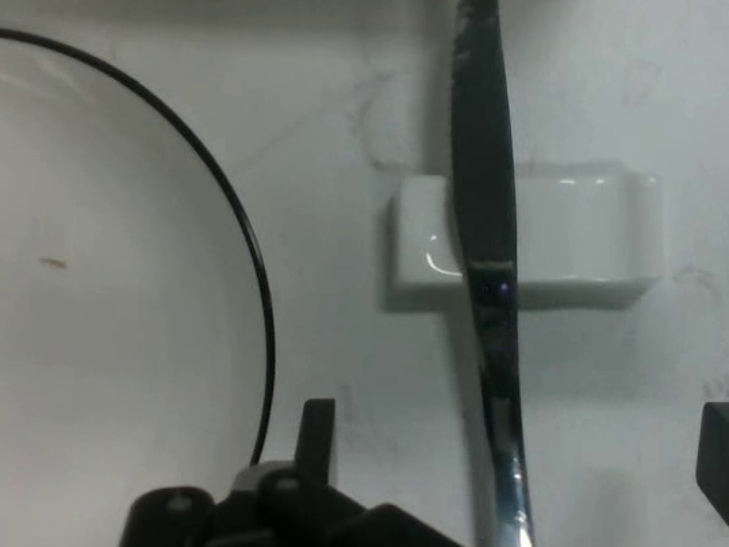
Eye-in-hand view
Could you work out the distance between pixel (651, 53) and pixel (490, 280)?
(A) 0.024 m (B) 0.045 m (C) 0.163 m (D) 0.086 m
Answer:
D
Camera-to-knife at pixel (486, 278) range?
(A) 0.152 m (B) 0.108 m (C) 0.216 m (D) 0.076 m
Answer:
C
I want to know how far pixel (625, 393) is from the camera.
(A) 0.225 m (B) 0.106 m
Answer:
A
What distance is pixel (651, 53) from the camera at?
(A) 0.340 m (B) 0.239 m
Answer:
B
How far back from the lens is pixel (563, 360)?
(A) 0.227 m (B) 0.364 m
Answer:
A
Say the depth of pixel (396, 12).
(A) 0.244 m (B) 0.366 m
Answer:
A
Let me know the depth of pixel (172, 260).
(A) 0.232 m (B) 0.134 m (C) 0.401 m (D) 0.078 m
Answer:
A
